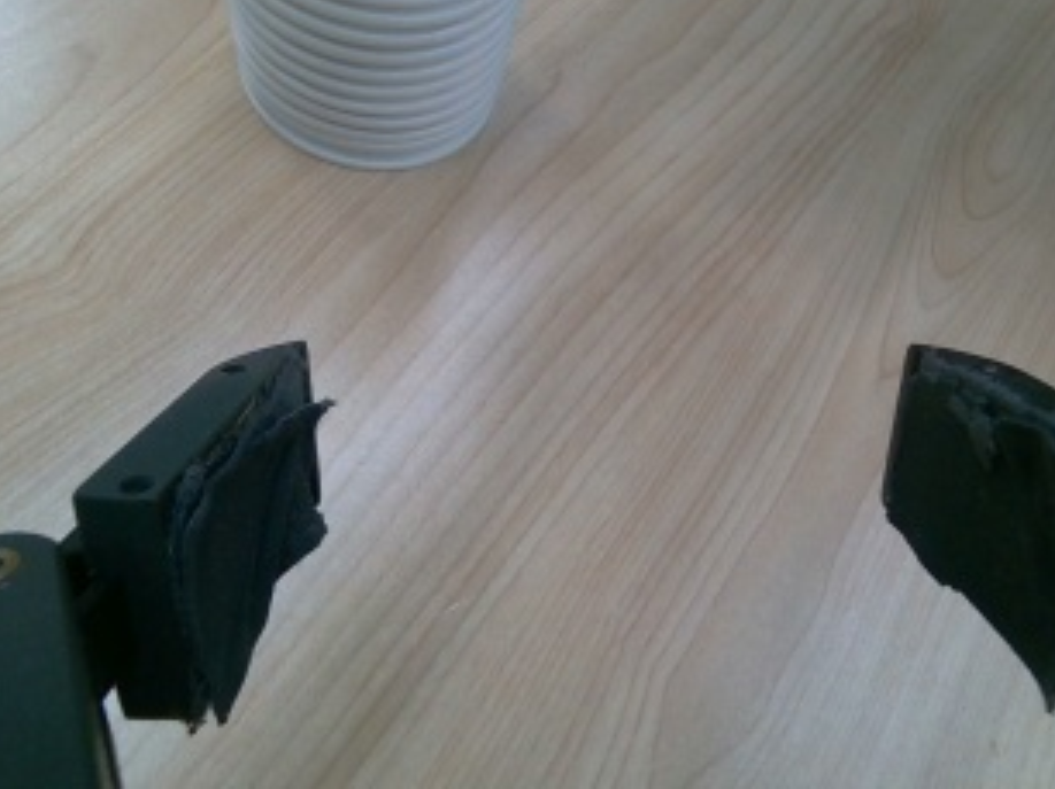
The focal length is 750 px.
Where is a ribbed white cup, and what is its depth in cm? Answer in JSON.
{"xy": [374, 39], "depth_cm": 16.1}
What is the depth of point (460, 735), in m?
0.152
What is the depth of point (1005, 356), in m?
0.222
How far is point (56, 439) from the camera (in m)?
0.158
